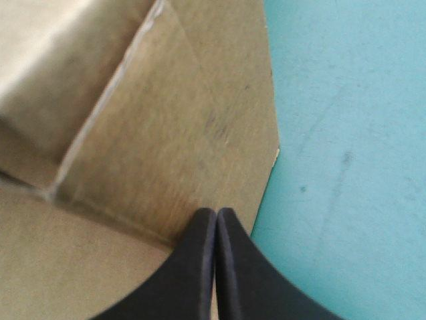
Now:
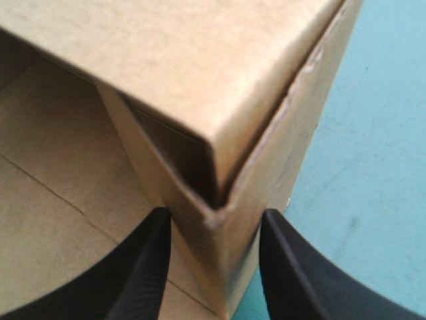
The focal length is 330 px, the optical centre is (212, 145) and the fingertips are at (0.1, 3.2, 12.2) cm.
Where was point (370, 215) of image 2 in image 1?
[363, 147]
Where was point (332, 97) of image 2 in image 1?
[304, 36]
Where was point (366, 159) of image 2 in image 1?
[350, 91]
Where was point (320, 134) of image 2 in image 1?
[299, 77]
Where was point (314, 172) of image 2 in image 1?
[299, 117]
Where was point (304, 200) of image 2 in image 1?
[294, 147]
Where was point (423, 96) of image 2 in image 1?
[398, 10]
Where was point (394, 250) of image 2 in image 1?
[392, 174]
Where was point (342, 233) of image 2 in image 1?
[336, 171]
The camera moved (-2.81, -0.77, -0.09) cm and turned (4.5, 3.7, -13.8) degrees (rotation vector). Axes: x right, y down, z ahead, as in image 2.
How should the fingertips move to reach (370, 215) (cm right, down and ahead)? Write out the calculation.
In image 1: (363, 147)
Lens distortion: small
Corrected for the turn = (363, 147) rotated by (-4.5, -3.7, 13.8) degrees = (331, 205)
Parallax in x = 331 - 370 = -39 px
Pixels from centre = 331 - 212 = 119 px
Depth = (focal length * move right - pixels from centre * move ahead) / parallax = (330 * (-2.81) - 119 * (-0.09)) / (-39) = (-927.3 - (-10.71)) / (-39) = -916.59 / (-39) = 23.5 cm
Right of the camera = (x - centre x) * depth / focal length = (370 - 212) * 23.5 / 330 = 11.3 cm
Down from the camera = (y - centre y) * depth / focal length = (215 - 145) * 23.5 / 330 = 5.0 cm
Offset = (right, down, depth) - fingertips = (11.3, 5.0, 23.5) - (0.1, 3.2, 12.2) = (11.2, 1.8, 11.3) cm
Between the fingers? no
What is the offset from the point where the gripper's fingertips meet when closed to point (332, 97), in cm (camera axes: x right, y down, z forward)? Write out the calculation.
In image 1: (304, 36)
Lens distortion: small
Corrected for the turn = (304, 36) rotated by (-4.5, -3.7, 13.8) degrees = (299, 87)
Parallax in x = 299 - 332 = -33 px
Pixels from centre = 299 - 212 = 87 px
Depth = (focal length * move right - pixels from centre * move ahead) / parallax = (330 * (-2.81) - 87 * (-0.09)) / (-33) = (-927.3 - (-7.83)) / (-33) = -919.47 / (-33) = 27.9 cm
Right of the camera = (x - centre x) * depth / focal length = (332 - 212) * 27.9 / 330 = 10.1 cm
Down from the camera = (y - centre y) * depth / focal length = (97 - 145) * 27.9 / 330 = -4.1 cm
Offset = (right, down, depth) - fingertips = (10.1, -4.1, 27.9) - (0.1, 3.2, 12.2) = (10.0, -7.3, 15.7) cm
Between the fingers? no
